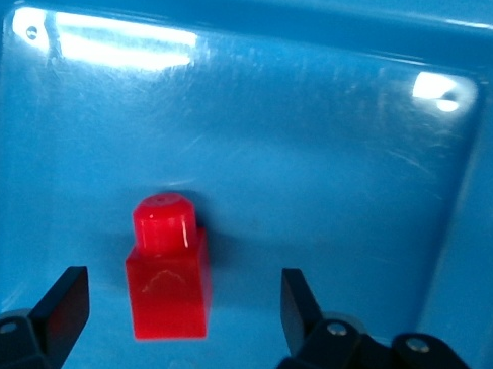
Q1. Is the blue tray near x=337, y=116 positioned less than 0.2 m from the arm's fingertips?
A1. Yes

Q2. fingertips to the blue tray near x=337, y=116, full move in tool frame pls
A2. Right: 0.067 m, up: 0.075 m and forward: 0.015 m

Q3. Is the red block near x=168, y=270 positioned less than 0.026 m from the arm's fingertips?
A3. Yes

